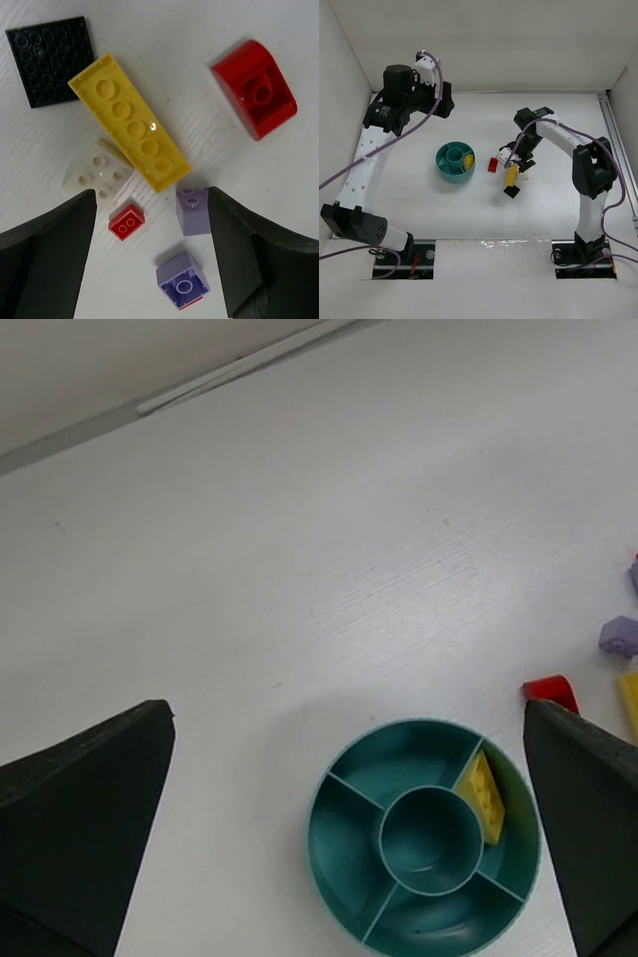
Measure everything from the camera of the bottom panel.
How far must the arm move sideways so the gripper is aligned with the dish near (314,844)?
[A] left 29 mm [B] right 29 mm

A

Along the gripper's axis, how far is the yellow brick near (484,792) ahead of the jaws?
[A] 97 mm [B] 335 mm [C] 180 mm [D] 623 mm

A

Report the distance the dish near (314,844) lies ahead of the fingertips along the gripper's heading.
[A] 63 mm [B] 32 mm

A

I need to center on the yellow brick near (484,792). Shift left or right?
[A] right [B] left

A

